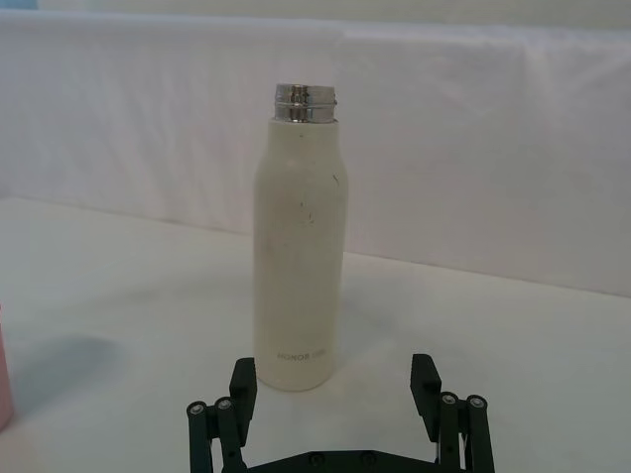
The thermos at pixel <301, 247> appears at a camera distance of 0.264 meters.
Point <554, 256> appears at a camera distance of 0.494 meters.
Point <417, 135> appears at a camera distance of 0.486 meters.
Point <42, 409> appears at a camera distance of 0.281 meters.
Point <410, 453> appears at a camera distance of 0.258 meters.
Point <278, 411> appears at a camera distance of 0.289 meters.
